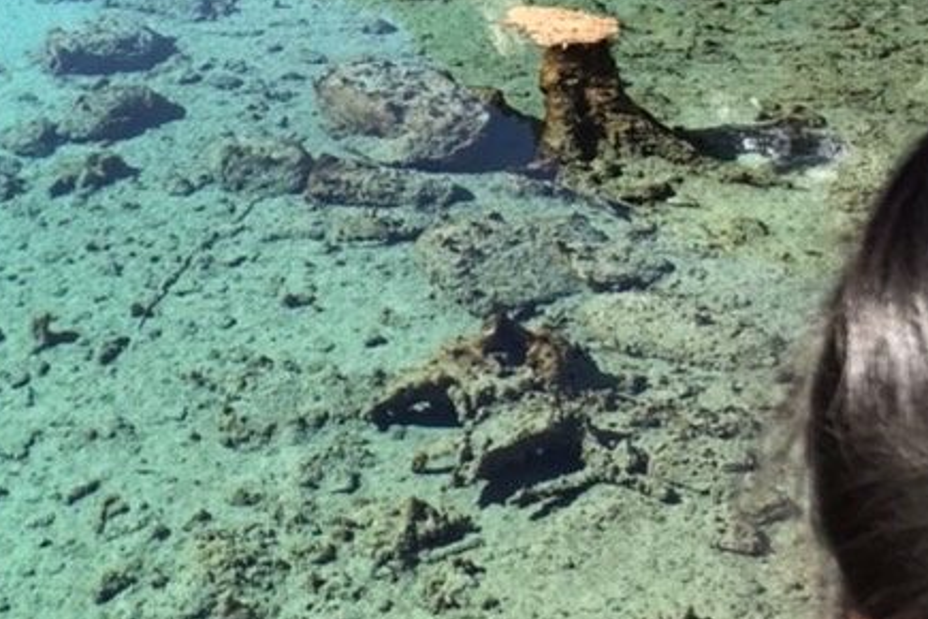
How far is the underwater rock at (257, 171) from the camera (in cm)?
614.8
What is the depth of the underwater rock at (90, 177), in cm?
610.9
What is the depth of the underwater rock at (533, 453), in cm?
472.3
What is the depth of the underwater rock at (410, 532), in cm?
448.0
